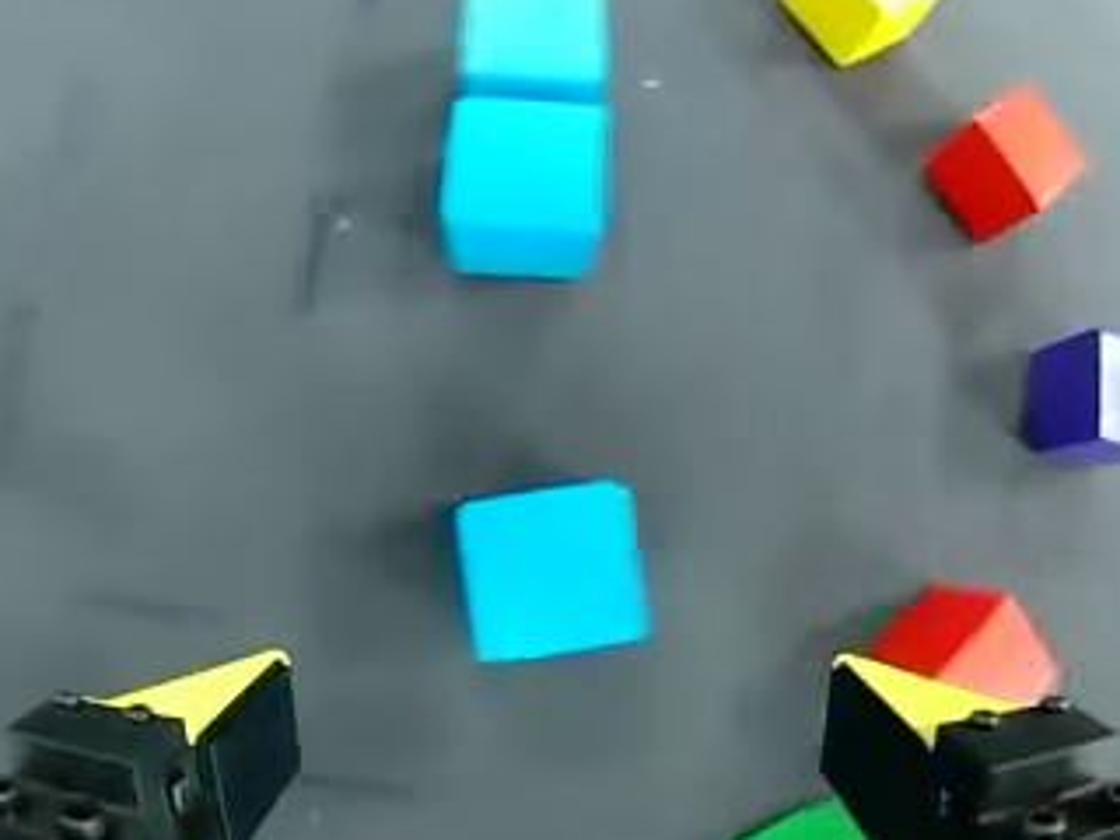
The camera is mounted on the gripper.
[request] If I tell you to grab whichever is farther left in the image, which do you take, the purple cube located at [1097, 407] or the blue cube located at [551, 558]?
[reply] The blue cube.
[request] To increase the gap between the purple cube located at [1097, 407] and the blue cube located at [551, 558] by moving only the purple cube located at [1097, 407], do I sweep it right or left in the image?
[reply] Right.
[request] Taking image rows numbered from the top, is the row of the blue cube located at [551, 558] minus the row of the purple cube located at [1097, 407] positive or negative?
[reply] Positive.
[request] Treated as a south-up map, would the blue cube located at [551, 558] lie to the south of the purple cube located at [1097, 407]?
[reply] No.
